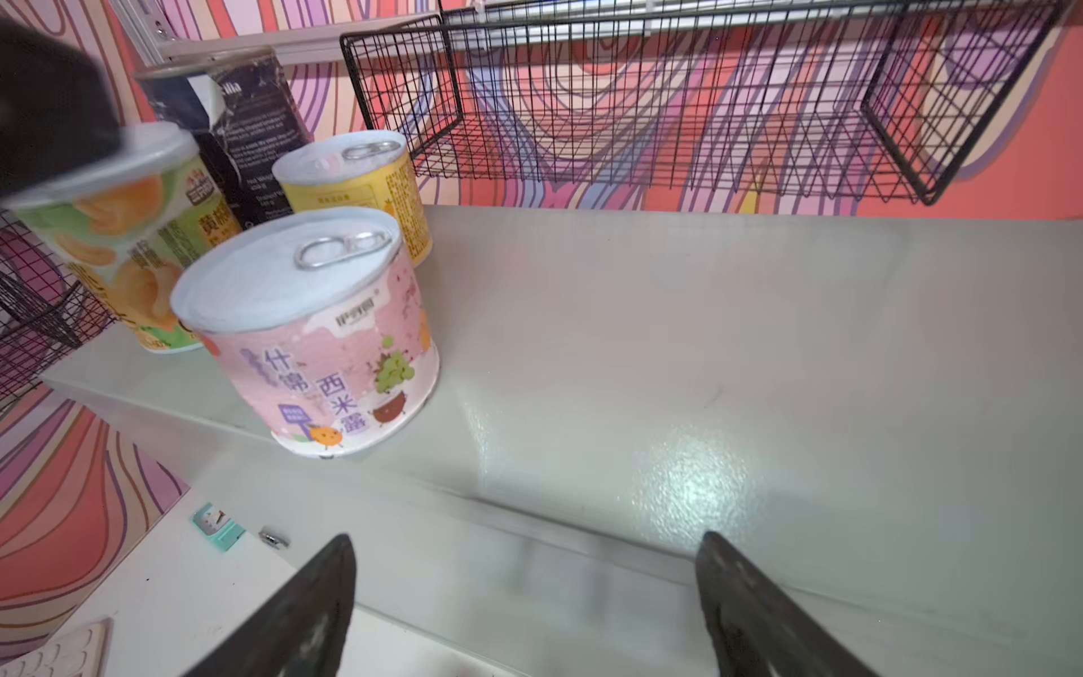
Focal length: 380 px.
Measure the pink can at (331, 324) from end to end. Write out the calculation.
Physical span: about 9.5 cm
Edge pixels: (254, 228), (408, 420)
Span in pixels = sqrt((408 - 254)^2 + (420 - 228)^2) = 246 px
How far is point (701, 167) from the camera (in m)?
0.405
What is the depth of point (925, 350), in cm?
15.1
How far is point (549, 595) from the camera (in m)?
0.174
